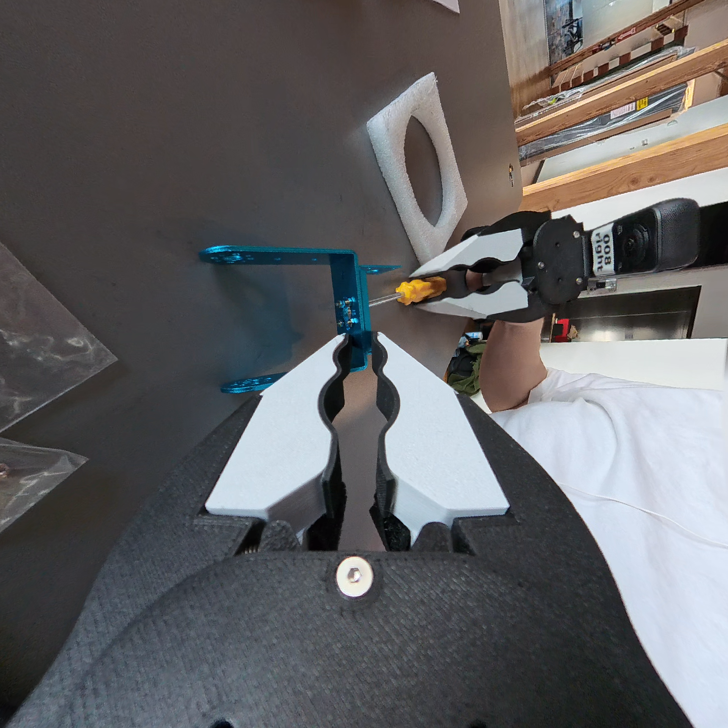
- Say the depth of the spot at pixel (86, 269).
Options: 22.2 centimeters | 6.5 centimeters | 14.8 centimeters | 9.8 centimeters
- 9.8 centimeters
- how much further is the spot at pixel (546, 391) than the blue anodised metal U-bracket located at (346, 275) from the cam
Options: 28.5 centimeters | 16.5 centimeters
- 28.5 centimeters
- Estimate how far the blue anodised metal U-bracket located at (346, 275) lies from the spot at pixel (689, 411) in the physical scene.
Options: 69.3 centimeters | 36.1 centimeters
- 36.1 centimeters
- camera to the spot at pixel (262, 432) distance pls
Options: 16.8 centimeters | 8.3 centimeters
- 8.3 centimeters
